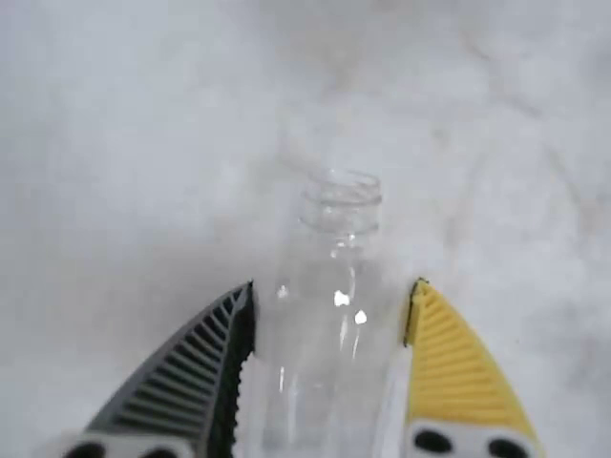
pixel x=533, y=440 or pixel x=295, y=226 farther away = pixel x=295, y=226
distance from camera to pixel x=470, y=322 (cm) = 14.0
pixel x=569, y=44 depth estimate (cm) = 10.7
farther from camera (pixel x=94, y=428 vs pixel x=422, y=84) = pixel x=422, y=84
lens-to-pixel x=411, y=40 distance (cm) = 10.8
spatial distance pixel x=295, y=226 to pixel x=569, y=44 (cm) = 8.5
